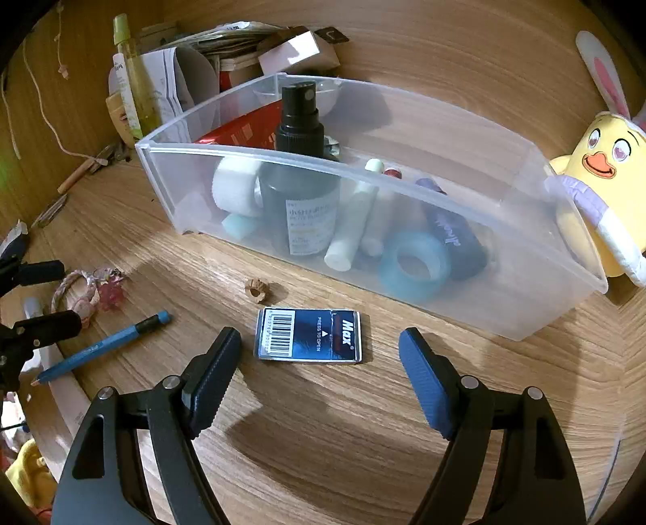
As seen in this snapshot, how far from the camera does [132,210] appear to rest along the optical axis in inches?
7.33

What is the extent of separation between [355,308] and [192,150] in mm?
115

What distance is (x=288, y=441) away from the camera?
93 mm

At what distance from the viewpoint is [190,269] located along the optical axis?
0.15m

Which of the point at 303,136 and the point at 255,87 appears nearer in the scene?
the point at 303,136

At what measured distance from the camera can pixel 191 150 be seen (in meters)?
0.09

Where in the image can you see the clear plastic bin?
[505, 307]

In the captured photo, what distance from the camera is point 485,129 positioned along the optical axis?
15.5cm

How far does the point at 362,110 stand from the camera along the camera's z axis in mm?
192

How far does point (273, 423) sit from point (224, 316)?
6.4 cm

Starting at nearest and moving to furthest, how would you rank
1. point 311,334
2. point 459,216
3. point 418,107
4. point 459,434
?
point 459,434, point 459,216, point 311,334, point 418,107

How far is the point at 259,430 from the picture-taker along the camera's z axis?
0.10 metres

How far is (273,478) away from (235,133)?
0.19m

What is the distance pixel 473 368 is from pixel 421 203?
99 mm

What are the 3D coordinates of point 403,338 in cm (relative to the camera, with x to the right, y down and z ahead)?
(4.0, 3.3, 10.9)

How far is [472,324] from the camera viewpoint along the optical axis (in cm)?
12.4

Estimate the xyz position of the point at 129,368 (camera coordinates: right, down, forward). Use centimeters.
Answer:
(-11.1, 5.9, 10.6)

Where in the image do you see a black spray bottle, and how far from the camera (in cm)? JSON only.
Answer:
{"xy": [301, 178], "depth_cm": 8.9}

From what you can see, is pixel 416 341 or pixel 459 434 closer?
pixel 459 434
